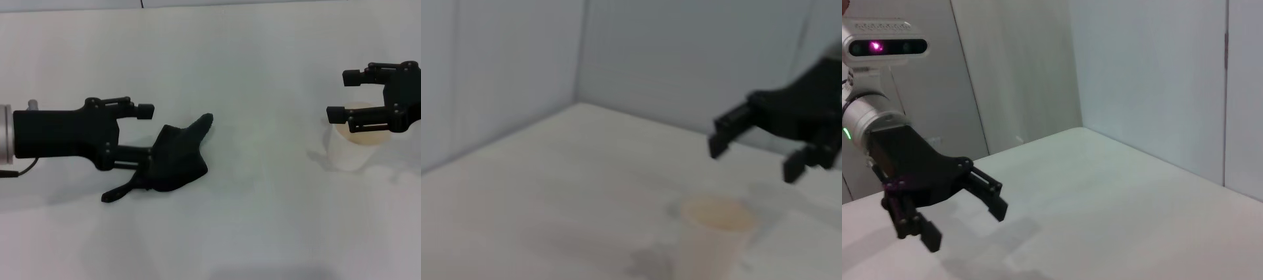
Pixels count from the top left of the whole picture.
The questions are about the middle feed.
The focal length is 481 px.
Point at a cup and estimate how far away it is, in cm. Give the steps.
Location: (713, 247)
Endpoints: (677, 241), (742, 255)
Span in pixels = sqrt((742 - 677)**2 + (255 - 241)**2) = 66 px
True span ~ 5.9 cm
Distance from the camera = focal length * true span / span in pixels = 481 * 5.9 / 66 = 43.0 cm
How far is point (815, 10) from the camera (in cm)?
77.9
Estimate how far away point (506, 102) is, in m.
0.73
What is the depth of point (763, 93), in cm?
47.9
